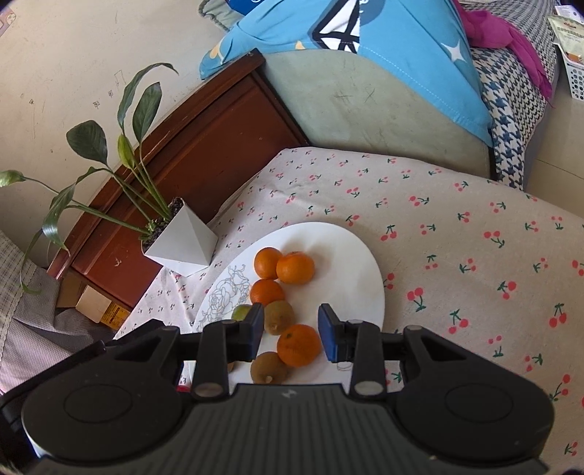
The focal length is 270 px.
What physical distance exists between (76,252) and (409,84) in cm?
49.0

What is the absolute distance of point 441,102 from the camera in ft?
0.663

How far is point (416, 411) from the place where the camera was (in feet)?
0.149

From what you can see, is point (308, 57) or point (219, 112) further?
point (219, 112)

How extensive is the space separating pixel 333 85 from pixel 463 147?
17.9 cm

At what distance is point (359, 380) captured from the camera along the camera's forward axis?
6.1 centimetres

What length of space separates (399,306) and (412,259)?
0.129ft

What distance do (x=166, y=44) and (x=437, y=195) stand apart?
792 mm

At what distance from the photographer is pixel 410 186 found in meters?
0.234

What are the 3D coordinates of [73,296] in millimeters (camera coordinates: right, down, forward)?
(-537, 128, 518)

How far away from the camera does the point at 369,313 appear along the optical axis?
0.178 meters

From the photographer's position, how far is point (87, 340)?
0.485 m

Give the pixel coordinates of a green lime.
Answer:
(241, 312)

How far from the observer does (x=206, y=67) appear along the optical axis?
535 mm

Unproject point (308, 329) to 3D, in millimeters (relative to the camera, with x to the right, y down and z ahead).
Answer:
(14, 59, 185)

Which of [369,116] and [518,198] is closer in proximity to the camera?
[518,198]

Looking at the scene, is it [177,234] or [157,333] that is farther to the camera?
[177,234]

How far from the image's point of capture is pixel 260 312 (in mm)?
126
